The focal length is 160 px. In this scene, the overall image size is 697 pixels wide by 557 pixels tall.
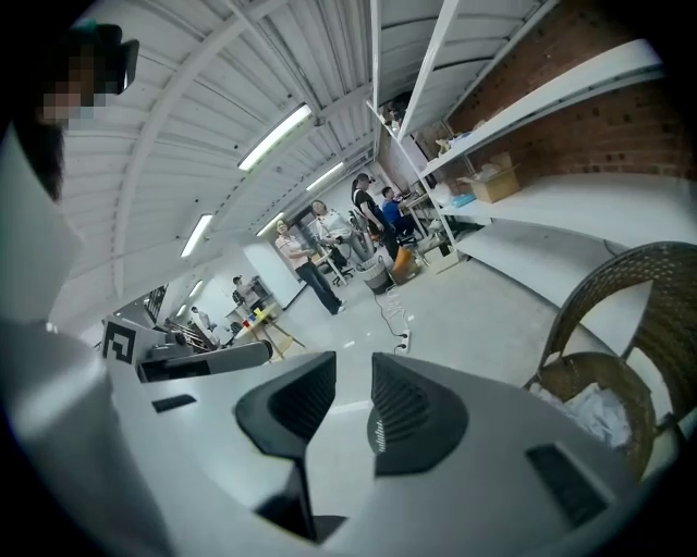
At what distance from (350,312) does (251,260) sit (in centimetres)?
379.6

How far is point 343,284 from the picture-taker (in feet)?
11.74

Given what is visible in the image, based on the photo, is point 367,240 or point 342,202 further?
point 342,202

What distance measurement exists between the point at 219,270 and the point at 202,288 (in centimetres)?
84.8

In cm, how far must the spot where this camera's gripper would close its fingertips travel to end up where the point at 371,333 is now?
153.6

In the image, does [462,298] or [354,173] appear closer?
[462,298]

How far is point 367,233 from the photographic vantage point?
8.039 feet

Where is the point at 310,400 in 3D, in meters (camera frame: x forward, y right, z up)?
(0.075, -0.024, -0.069)

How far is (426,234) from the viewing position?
2.81 m

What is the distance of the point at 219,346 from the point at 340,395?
4.67m

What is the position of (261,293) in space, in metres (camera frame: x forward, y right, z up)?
(4.535, -2.803, -0.558)

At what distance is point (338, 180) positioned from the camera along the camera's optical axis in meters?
5.05

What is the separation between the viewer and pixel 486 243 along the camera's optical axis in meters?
1.30

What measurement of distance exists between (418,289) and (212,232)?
160.62 inches

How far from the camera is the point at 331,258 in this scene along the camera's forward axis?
11.925 feet

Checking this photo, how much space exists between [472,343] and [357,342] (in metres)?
1.02

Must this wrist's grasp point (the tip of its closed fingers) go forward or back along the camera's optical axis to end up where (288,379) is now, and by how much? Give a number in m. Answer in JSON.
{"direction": "back", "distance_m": 0.041}

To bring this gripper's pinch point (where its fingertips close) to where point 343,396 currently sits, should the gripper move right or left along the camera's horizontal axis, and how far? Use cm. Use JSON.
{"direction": "left", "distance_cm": 7.8}

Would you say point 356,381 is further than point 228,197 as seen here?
No

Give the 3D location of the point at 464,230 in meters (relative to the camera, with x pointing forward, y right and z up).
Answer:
(2.136, 1.623, 0.664)

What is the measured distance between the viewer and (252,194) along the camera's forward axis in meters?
3.12

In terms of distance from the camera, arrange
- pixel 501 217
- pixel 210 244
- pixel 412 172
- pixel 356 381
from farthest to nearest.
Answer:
1. pixel 210 244
2. pixel 412 172
3. pixel 356 381
4. pixel 501 217

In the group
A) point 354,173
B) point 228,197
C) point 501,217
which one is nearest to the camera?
point 501,217

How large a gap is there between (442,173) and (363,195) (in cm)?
126.8

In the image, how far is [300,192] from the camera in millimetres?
4342

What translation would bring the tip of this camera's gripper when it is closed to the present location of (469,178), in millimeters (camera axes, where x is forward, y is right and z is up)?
(766, 773, 693)

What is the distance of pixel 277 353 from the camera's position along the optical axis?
1643mm
